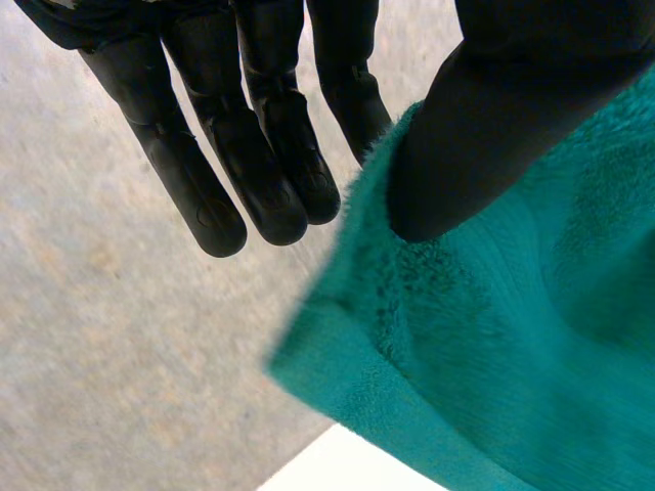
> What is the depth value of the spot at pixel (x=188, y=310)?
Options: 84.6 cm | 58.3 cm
58.3 cm
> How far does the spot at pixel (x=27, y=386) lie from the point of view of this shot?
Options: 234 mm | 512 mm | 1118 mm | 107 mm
512 mm
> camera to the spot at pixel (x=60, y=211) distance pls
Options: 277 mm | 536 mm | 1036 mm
536 mm
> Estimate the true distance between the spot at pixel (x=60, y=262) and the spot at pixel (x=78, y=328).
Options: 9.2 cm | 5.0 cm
9.2 cm
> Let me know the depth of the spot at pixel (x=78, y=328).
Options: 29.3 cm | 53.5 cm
53.5 cm
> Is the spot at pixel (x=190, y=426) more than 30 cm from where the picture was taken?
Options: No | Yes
Yes
